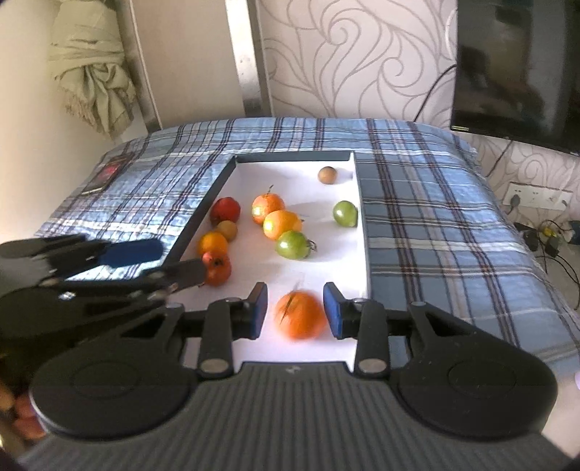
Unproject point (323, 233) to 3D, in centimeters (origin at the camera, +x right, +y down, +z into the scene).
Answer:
(3.0, 1.2, 28.7)

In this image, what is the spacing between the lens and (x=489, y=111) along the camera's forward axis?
473 millimetres

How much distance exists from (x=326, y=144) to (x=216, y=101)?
0.35 meters

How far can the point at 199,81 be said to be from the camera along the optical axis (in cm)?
60.0

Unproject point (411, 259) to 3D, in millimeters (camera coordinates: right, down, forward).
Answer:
(113, 36, 244)

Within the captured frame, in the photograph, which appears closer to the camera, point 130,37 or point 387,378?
point 387,378

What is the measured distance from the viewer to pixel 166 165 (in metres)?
0.48

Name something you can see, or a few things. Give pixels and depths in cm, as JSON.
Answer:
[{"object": "red fruit", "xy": [218, 268], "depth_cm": 22.9}, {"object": "blue plaid bedspread", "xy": [417, 225], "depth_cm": 28.7}, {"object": "blurred orange fruit", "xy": [300, 315], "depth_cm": 17.9}]

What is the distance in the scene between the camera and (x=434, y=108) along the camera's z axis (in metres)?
0.58

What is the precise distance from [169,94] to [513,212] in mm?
1150

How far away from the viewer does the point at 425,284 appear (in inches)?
8.63

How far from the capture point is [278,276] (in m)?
0.24

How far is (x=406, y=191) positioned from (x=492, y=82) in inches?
16.42

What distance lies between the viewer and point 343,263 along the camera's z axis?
25.0cm

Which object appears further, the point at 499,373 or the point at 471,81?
the point at 471,81

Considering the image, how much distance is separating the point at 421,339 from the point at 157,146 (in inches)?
25.55

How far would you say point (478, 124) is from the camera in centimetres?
50.2

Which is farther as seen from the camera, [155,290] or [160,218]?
[160,218]
